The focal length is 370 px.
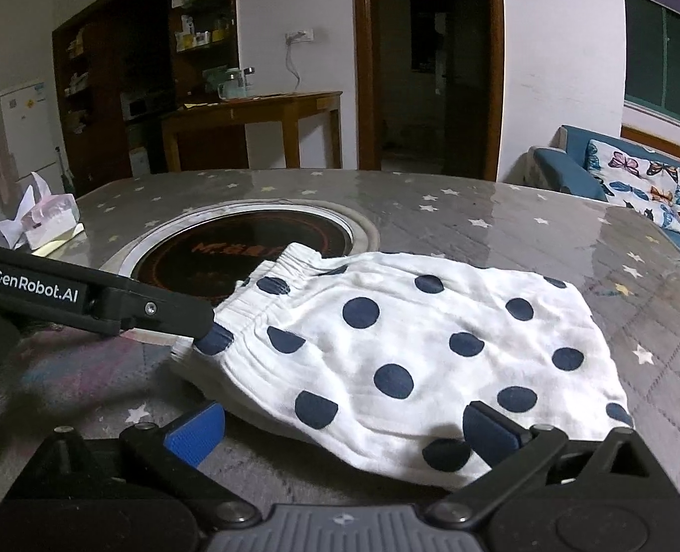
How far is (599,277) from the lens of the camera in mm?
311

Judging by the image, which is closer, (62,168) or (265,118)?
(265,118)

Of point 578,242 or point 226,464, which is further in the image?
point 578,242

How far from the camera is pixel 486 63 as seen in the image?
180.8 centimetres

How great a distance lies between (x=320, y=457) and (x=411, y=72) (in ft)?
13.82

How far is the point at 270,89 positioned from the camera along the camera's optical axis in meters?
2.21

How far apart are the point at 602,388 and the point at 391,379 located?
11.9cm

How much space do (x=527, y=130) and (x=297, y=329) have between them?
2188mm

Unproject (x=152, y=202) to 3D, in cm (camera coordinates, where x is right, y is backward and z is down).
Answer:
(-32.2, -57.3, -13.2)

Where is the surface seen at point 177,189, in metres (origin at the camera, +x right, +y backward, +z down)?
(-0.300, -0.630, -0.166)

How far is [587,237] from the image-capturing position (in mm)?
398

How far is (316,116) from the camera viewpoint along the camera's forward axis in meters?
2.22

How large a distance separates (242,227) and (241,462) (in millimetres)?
329

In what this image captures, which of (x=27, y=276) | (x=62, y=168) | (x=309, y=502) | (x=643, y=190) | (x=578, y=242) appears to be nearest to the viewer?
(x=27, y=276)

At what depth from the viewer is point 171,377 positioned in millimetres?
216

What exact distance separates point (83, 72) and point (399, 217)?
3890 mm

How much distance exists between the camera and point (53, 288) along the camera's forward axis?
0.12m

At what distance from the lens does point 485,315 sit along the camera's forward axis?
0.21 metres

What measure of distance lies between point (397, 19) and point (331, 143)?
7.638 feet

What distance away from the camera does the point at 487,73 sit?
1820 millimetres

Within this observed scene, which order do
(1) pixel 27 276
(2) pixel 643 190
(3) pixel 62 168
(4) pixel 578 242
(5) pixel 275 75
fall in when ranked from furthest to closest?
(3) pixel 62 168 > (5) pixel 275 75 > (2) pixel 643 190 > (4) pixel 578 242 > (1) pixel 27 276

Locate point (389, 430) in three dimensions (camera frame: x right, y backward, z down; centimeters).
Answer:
(2.2, -15.3, 6.8)

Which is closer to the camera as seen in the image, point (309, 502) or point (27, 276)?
point (27, 276)
